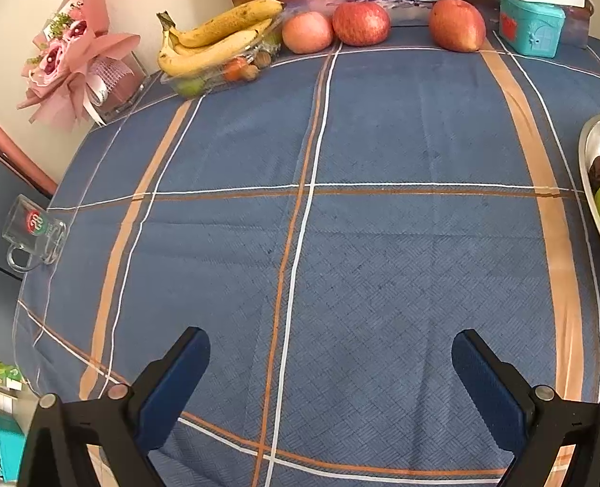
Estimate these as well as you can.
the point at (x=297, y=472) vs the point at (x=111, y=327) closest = the point at (x=297, y=472)
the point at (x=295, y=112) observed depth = 298 millimeters
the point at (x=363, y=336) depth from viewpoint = 182 millimeters
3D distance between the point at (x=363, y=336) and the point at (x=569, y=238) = 179 millimeters
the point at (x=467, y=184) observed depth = 201 millimeters
